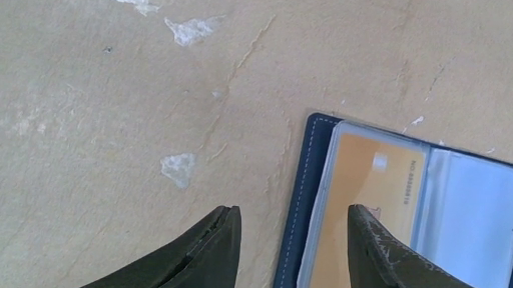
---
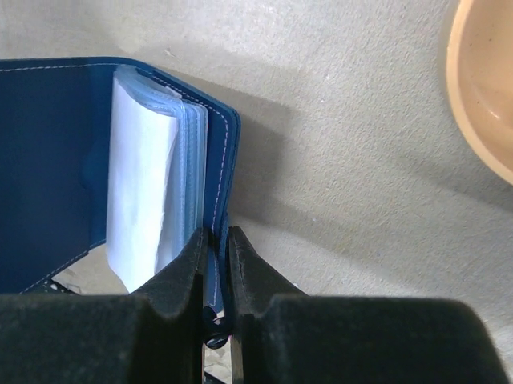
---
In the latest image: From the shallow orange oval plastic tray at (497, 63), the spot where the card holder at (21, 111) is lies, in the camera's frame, 159 mm left, 9 mm down and 22 mm forward.
